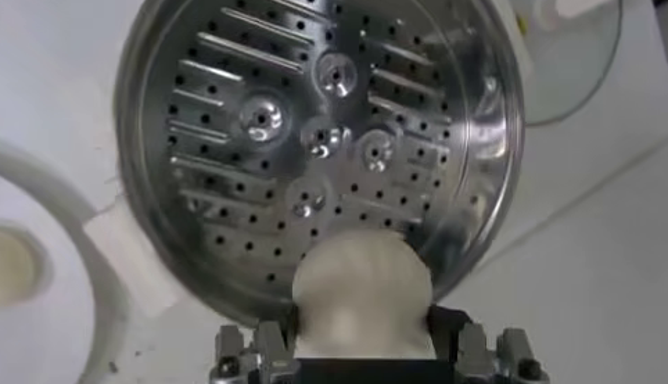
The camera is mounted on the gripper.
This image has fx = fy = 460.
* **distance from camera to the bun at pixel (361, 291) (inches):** 8.4
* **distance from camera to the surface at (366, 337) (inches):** 8.2
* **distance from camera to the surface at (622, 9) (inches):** 24.8
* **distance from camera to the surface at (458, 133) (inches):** 16.3
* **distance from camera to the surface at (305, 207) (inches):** 15.3
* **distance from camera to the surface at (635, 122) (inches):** 26.0
